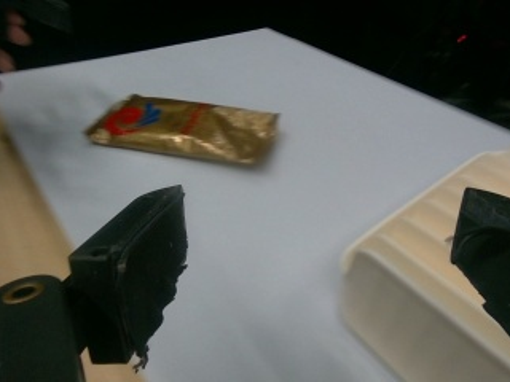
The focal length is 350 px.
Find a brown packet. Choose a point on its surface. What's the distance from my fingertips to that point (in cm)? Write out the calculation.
Where the fingertips would meet: at (312, 210), depth ~ 11.2 cm
Brown packet: at (147, 123), depth ~ 37.8 cm
Forward = object depth - fingertip depth = 37.8 - 11.2 = 26.6 cm
Right of the fingertips ~ -15.9 cm
Down from the fingertips ~ -8.0 cm
Distance = sqrt(forward**2 + right**2 + down**2) = sqrt(26.6**2 + (-15.9)**2 + (-8.0)**2) = 32.0 cm
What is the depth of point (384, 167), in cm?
37.7
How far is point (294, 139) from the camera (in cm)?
41.0
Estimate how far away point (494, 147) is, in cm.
42.8
